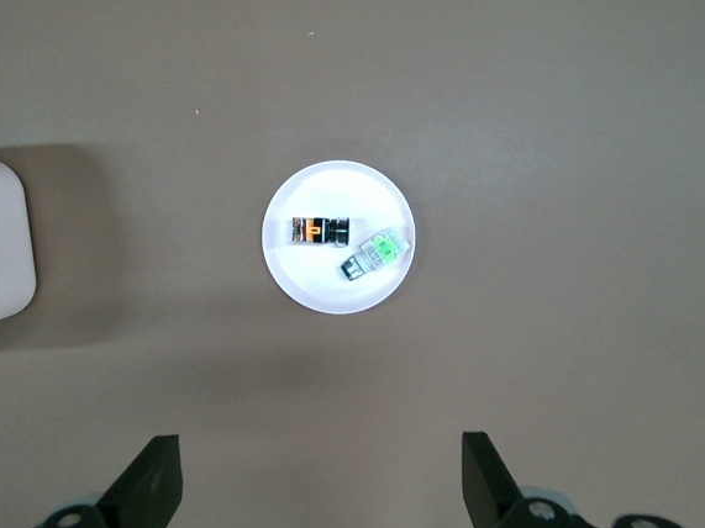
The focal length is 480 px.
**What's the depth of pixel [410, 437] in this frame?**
24.1 inches

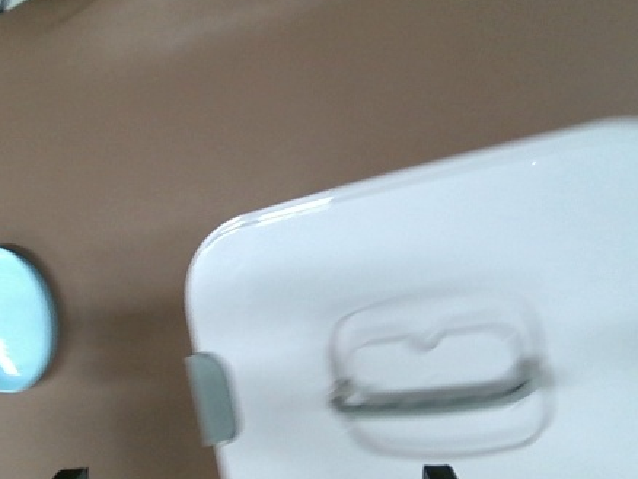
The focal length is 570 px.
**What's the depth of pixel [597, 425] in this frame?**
11.6 inches

